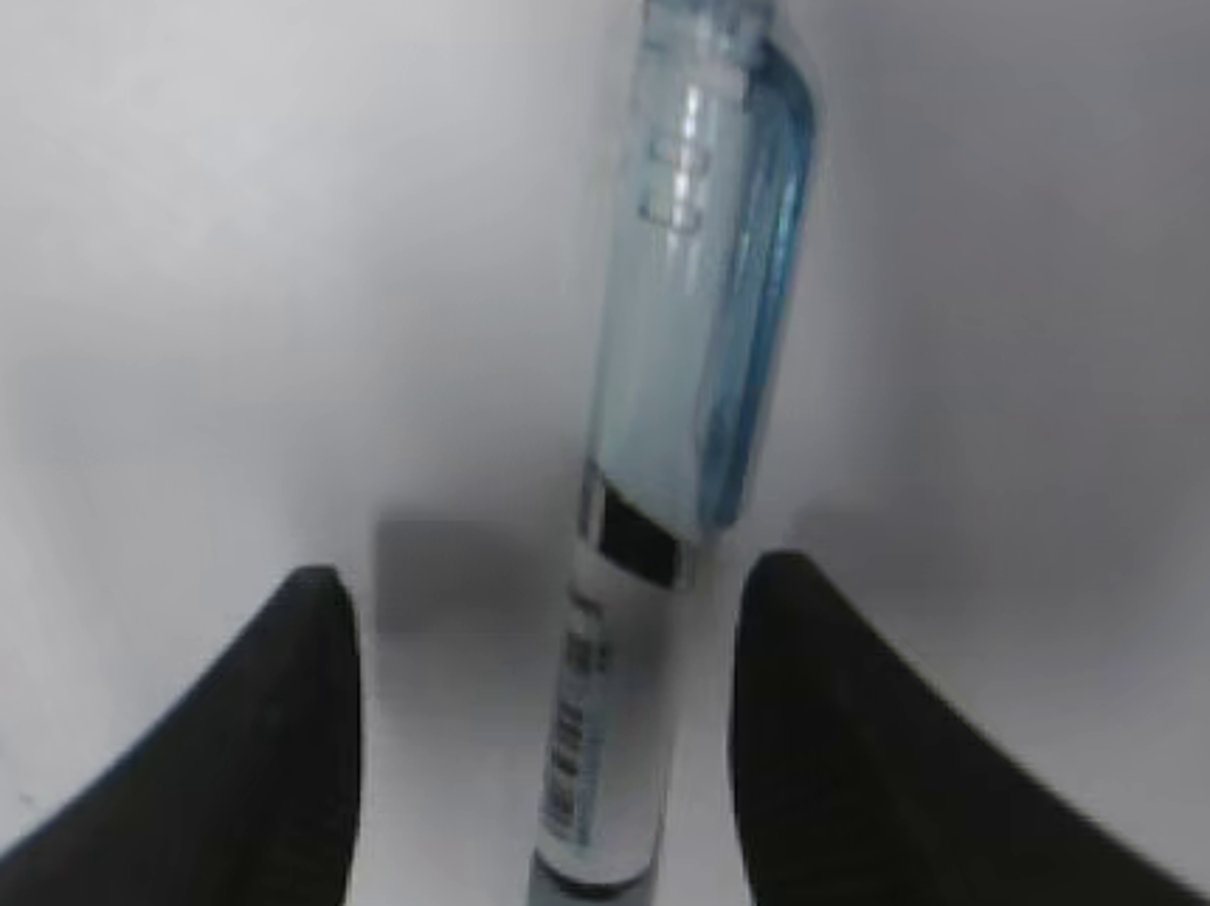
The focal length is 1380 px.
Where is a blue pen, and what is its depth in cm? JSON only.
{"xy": [718, 119], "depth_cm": 10.8}
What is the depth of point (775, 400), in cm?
12.4
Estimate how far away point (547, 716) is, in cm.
13.3
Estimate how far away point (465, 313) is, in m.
0.121
